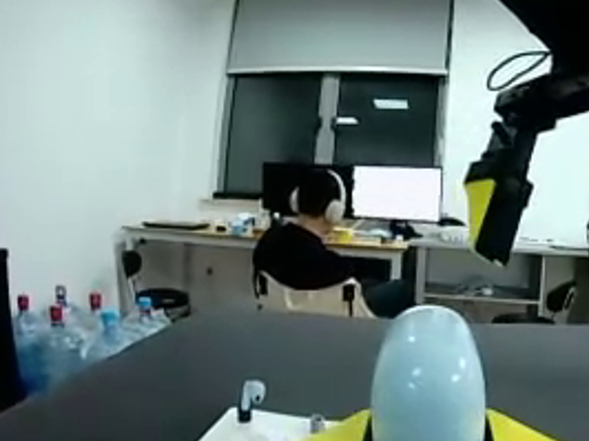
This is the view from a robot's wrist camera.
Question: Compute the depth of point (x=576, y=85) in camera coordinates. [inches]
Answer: Its depth is about 7.4 inches.

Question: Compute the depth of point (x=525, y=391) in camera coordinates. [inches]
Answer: Its depth is about 15.5 inches.

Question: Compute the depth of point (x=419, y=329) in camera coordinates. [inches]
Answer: Its depth is about 3.9 inches.

